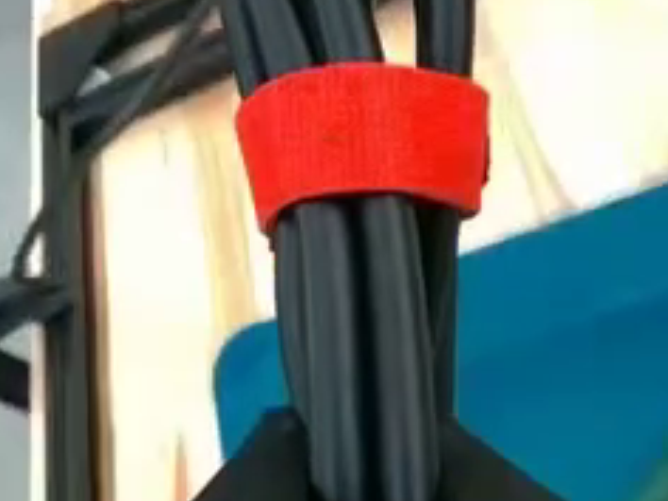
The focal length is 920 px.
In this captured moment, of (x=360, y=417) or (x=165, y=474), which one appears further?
(x=165, y=474)

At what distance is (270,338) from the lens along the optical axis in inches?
13.99

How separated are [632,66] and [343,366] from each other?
0.355 m

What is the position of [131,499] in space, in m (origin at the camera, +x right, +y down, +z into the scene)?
(-0.096, 0.118, 0.423)

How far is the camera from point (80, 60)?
529 mm

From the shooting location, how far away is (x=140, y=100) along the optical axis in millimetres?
507

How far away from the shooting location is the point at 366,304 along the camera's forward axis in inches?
3.48

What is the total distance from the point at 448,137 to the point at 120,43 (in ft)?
1.555

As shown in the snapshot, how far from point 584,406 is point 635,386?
2.0 centimetres

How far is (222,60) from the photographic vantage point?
493mm

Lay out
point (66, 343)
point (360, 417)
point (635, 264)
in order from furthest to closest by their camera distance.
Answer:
1. point (66, 343)
2. point (635, 264)
3. point (360, 417)

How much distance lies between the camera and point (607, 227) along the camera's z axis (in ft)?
1.055

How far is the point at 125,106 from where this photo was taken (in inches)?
20.14

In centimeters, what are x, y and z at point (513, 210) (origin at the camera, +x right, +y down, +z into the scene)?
(7.7, -1.7, 40.2)

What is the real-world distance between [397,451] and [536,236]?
0.244 meters

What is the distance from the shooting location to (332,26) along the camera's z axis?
9.1cm

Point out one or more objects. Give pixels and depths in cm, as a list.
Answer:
- red strap (366, 140): 8.8 cm

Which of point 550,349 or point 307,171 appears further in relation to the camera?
point 550,349
